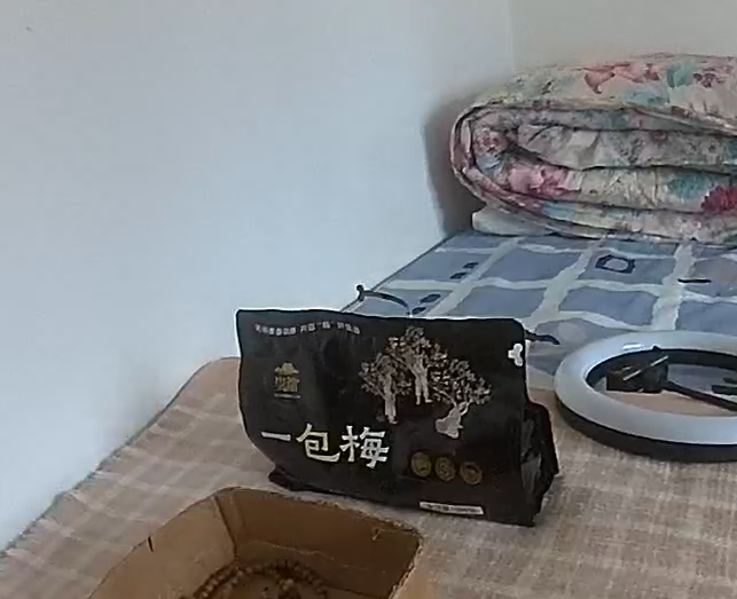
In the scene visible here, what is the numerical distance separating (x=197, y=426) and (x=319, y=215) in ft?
1.322

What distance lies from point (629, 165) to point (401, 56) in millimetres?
430

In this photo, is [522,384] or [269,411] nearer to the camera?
[522,384]

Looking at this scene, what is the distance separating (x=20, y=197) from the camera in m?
0.590

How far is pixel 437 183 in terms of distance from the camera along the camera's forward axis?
132.3 centimetres

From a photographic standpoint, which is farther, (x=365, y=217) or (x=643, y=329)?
(x=365, y=217)

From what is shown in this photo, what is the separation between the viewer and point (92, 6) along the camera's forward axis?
639mm

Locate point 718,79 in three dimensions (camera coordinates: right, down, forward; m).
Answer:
(0.540, -0.396, 1.024)

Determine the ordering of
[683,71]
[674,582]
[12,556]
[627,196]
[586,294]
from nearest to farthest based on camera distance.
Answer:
[674,582]
[12,556]
[586,294]
[683,71]
[627,196]

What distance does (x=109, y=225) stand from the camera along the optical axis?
685mm

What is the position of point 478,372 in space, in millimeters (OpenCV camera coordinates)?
(71, 48, 454)

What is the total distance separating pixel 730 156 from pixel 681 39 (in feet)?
1.807

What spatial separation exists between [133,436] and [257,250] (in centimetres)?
29.0

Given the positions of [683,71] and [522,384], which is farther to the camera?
[683,71]

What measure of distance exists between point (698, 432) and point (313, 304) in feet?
1.996

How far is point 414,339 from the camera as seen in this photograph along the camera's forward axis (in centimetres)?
46.8

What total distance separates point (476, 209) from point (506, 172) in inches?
10.04

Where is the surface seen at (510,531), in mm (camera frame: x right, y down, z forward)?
(97, 158, 456)

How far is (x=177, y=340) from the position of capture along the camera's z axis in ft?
2.522

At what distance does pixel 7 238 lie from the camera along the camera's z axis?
0.580 meters

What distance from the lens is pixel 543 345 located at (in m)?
0.768

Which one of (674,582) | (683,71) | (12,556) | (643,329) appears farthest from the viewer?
(683,71)

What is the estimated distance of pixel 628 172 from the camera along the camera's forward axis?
1151 mm
